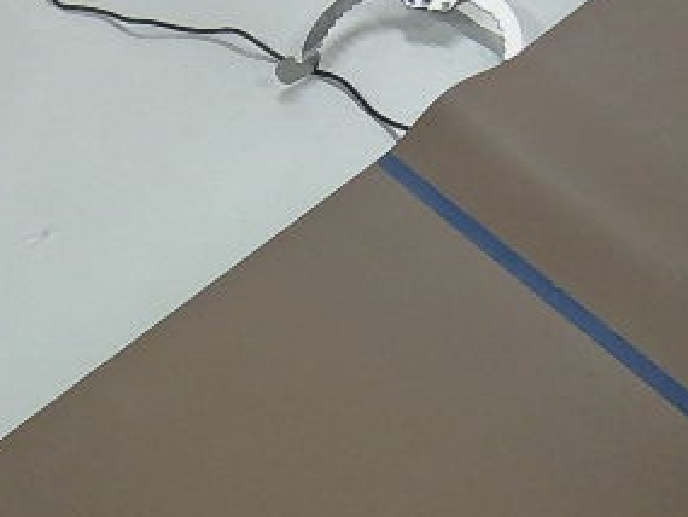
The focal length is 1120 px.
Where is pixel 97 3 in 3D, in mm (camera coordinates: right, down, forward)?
(-191, -197, 895)

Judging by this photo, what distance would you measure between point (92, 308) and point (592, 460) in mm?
357

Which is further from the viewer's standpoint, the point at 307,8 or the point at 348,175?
the point at 307,8

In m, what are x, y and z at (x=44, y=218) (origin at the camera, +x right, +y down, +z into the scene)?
(-0.203, -0.027, 0.770)

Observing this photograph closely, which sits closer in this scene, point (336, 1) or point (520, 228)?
point (520, 228)

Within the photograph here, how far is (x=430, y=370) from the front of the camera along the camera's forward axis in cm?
53.0

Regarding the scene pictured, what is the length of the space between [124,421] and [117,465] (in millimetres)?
23

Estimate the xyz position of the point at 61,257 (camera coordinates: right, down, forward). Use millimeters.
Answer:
(-186, 0, 747)

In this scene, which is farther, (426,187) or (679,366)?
(426,187)

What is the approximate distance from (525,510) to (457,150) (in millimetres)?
207

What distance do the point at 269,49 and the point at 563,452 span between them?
1.443 feet

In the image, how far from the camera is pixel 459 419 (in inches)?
20.20

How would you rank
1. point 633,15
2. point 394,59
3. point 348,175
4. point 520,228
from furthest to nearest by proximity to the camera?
point 394,59, point 348,175, point 633,15, point 520,228

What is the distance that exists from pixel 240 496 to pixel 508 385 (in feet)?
0.44

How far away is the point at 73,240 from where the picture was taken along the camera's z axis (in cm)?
75.4

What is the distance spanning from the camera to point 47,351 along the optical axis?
702 mm

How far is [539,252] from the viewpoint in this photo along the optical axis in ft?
1.83

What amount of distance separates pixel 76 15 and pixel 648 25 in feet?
1.50

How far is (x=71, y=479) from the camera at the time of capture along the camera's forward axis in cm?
52.9

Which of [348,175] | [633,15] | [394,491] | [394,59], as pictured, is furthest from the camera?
[394,59]

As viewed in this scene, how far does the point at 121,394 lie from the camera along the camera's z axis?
55.1 cm

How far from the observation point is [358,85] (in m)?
0.79

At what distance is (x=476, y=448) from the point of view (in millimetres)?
503
